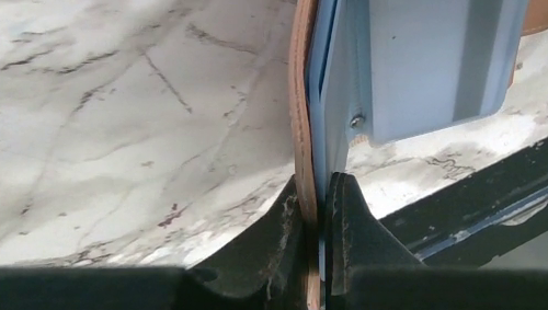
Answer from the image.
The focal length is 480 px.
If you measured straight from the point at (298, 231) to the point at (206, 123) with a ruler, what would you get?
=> 8.9 centimeters.
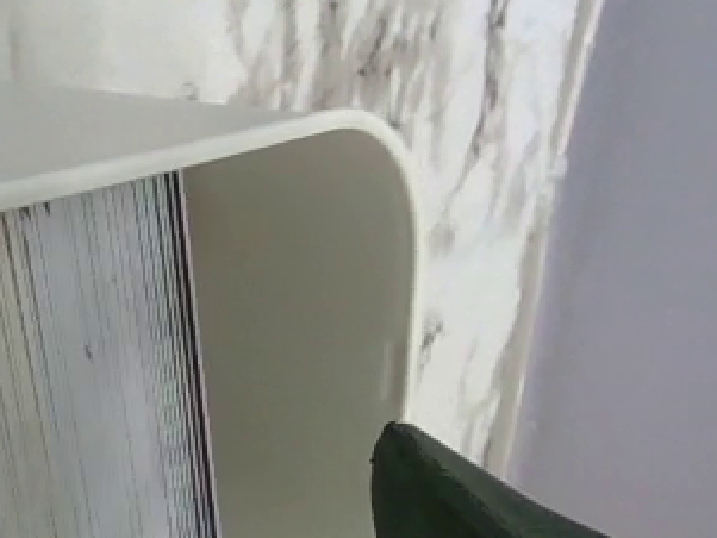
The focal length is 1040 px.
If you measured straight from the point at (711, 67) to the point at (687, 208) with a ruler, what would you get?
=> 5.9 centimeters.
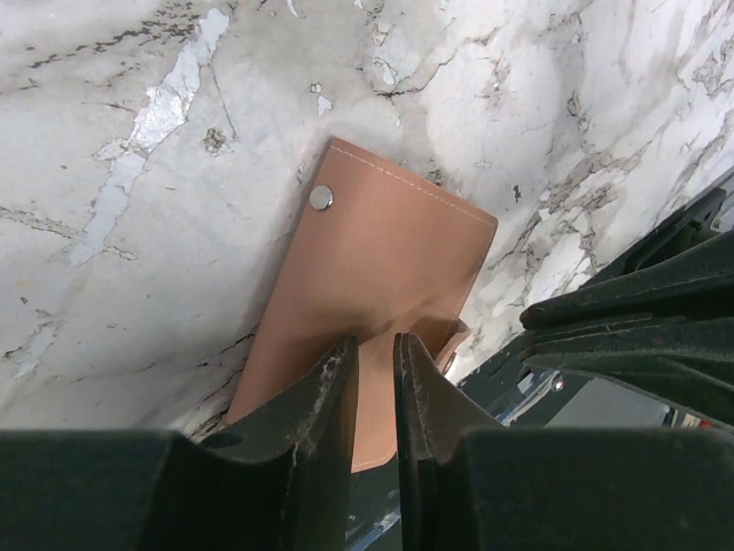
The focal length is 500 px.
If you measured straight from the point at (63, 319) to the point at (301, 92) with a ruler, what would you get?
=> 7.3 centimeters.
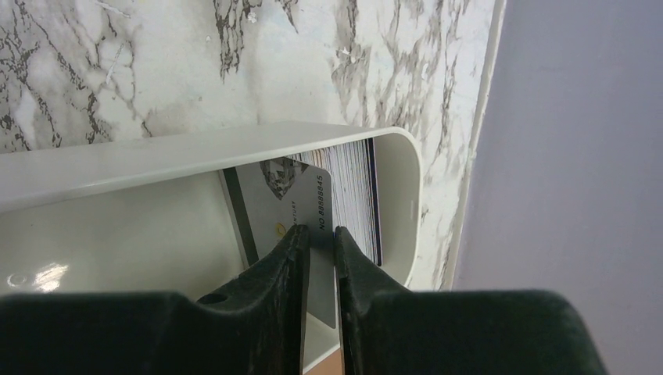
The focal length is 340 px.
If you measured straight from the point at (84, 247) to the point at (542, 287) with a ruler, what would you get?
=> 44.6 centimeters.
